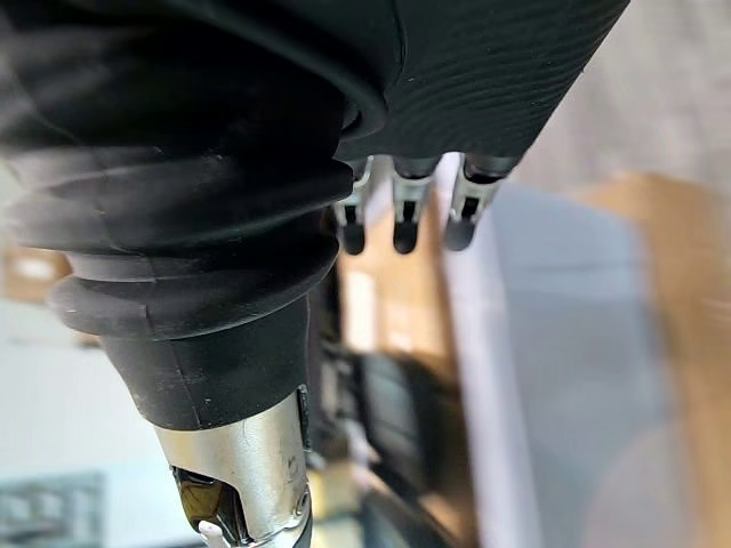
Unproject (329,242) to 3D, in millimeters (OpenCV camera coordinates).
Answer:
(-6, -10, 71)

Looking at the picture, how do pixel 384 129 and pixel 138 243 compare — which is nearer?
pixel 138 243

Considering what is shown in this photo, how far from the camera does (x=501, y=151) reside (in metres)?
0.092

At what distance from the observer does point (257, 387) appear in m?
0.071

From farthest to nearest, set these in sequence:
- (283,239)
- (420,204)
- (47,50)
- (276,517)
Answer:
1. (420,204)
2. (276,517)
3. (283,239)
4. (47,50)

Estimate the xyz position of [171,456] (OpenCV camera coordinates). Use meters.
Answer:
(-0.039, 0.035, 0.073)

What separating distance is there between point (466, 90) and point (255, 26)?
0.140 feet

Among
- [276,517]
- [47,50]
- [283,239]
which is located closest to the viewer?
[47,50]

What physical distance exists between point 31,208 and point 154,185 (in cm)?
1.9

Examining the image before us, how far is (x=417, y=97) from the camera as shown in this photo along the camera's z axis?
6.7cm

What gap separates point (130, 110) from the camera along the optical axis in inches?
1.61

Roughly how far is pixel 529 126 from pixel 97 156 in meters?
0.086

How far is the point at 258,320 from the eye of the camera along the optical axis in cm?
6.4

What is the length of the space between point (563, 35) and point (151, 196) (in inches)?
2.74

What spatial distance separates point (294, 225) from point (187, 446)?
0.164ft

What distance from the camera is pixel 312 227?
0.067 metres

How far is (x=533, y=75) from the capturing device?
65mm

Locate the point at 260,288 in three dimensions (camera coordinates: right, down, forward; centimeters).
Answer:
(-1.6, 0.0, 5.7)

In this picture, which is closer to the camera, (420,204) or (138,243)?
(138,243)

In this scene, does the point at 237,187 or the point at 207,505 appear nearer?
the point at 237,187

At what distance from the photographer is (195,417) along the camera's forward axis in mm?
67

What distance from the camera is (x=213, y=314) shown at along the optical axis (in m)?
0.054

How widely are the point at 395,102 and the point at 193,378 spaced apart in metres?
0.065
